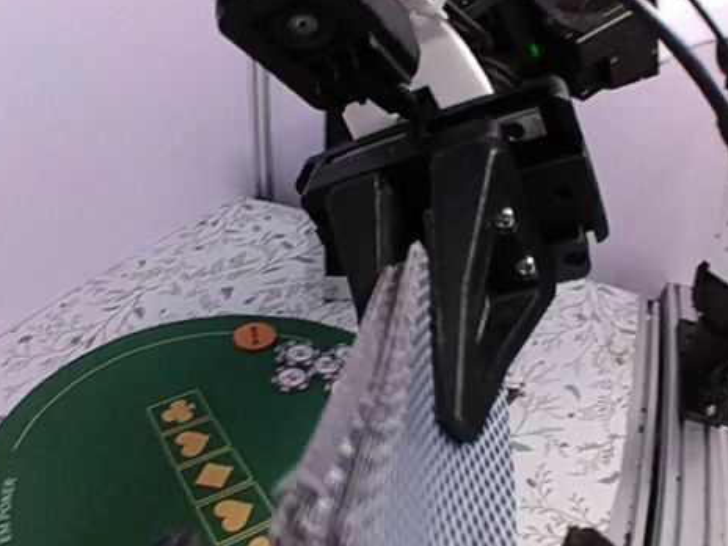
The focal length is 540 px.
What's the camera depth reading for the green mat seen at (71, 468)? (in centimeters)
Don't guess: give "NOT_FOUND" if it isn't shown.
41
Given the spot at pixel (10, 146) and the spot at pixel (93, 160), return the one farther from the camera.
spot at pixel (93, 160)
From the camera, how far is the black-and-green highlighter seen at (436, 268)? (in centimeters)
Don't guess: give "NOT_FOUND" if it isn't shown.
NOT_FOUND
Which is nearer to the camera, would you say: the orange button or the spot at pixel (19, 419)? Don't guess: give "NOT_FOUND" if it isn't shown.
spot at pixel (19, 419)
